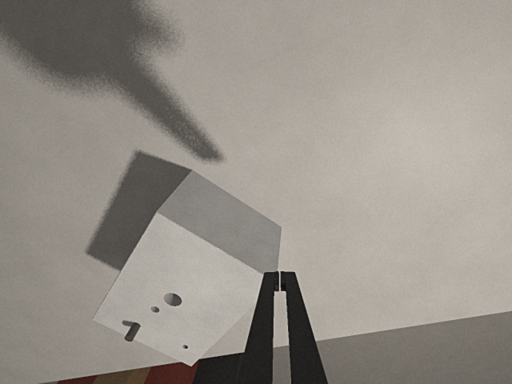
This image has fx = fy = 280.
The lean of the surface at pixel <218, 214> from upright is 0 deg.
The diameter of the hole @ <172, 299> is 0.014 metres.
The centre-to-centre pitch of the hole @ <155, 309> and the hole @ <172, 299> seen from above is 0.020 metres.
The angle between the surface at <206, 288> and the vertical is 90 deg.
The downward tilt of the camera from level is 62 deg.
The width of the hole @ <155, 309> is 0.007 metres.
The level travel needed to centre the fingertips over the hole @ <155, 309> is 0.125 metres.
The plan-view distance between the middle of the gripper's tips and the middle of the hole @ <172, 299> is 0.104 metres.
